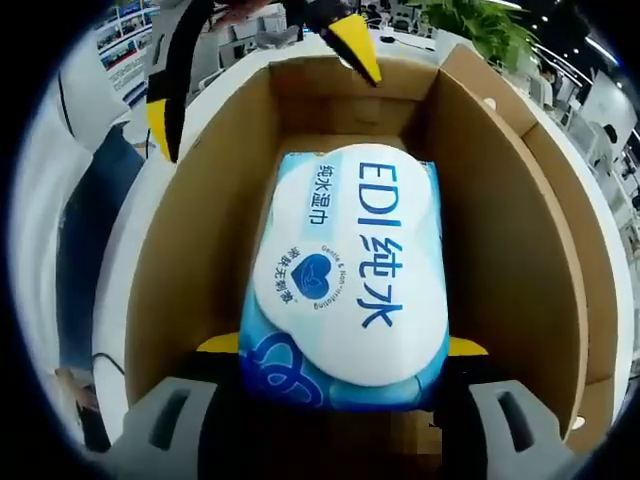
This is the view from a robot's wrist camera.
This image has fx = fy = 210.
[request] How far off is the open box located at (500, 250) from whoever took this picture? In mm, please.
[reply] about 84 mm
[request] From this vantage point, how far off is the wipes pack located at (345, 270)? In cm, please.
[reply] about 7.5 cm
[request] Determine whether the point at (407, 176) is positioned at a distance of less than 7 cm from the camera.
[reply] no
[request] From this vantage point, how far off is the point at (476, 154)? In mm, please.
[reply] about 100 mm
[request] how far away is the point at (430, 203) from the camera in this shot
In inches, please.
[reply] about 3.5 in
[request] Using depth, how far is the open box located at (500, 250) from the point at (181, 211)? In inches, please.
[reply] about 5.9 in
